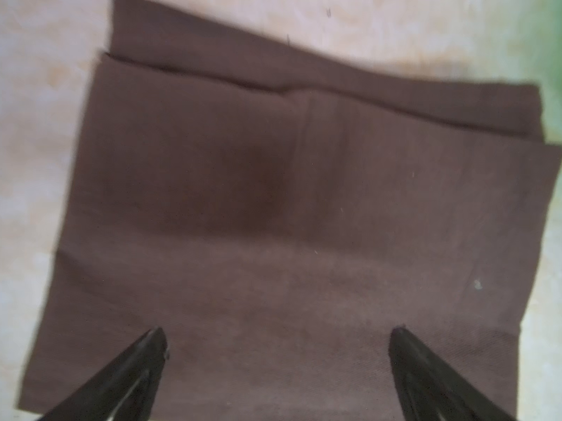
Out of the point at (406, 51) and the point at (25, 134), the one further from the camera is the point at (406, 51).
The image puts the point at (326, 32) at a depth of 21.7 cm.
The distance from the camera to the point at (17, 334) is 17.3 cm.
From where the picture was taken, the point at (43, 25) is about 19.1 cm away.
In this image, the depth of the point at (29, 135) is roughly 18.3 cm.
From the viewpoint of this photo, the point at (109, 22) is 19.6 cm away.
